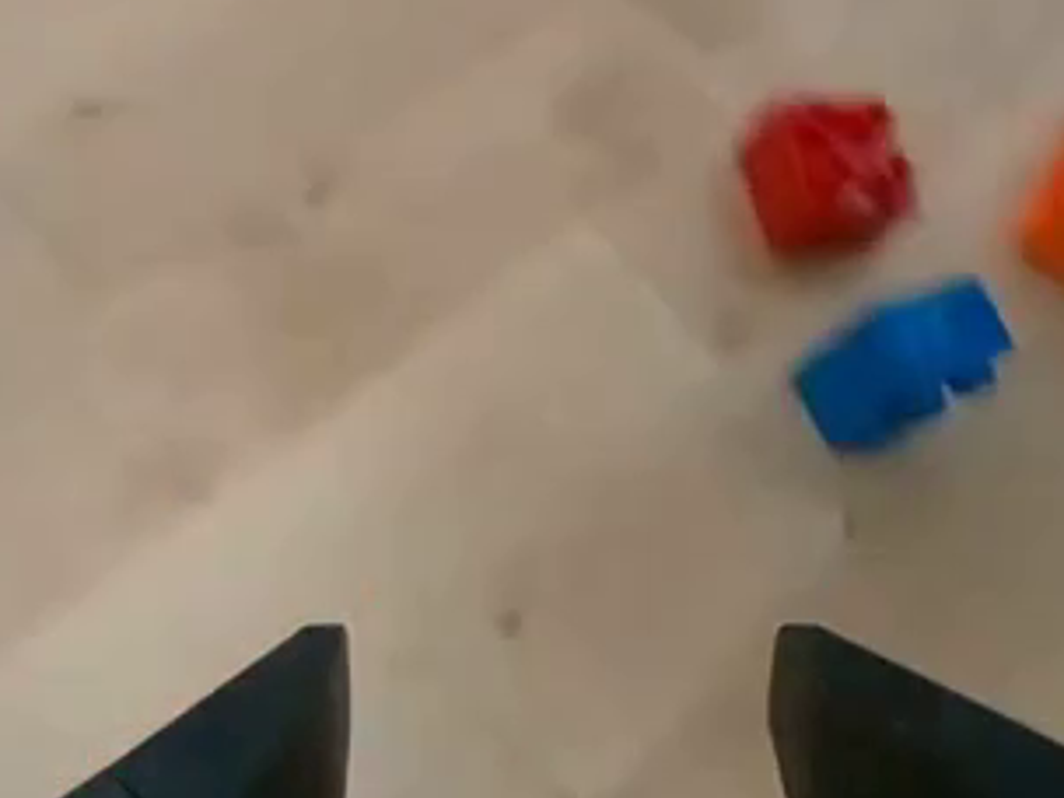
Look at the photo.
the small blue brick @ (915, 355) breadth ... 2.5 centimetres.
the small blue brick @ (915, 355) size along longest axis ... 4.3 centimetres.
